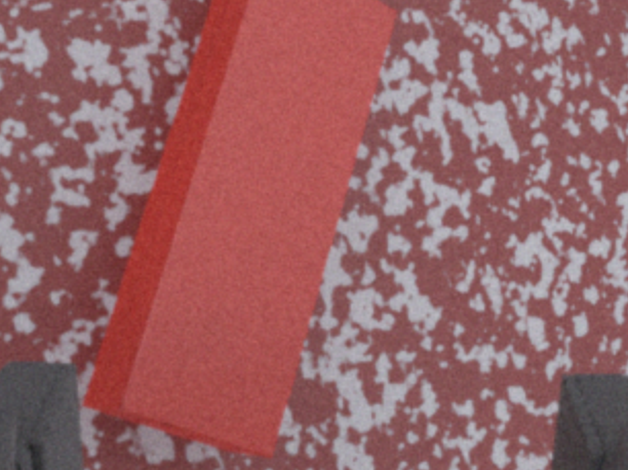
Operator: What's the camera's distance to point (109, 265)? Answer in inches. Tell me briefly.
Robot: I'd say 7.2 in.
Operator: Is the camera closer to point (553, 107) than to point (109, 292)?
Robot: no
Operator: How far from the camera would you say the block at pixel (245, 206) is? Answer in inches. Tell me briefly.
Robot: 7.0 in.
Operator: Please determine how far apart point (553, 107) and the block at pixel (245, 206) are. Answer in inches. Tell me briefly.
Robot: Approximately 3.3 in.
Operator: From the camera, how far is point (386, 130)? Answer in inches. Tell me briefly.
Robot: 8.3 in or so.
Operator: Which of the two, point (109, 436) or point (592, 35), is further from the camera? Tell me briefly.
Robot: Probably point (592, 35).
Operator: Less than 3 in from the camera: is that where point (122, 360) is?
Robot: no
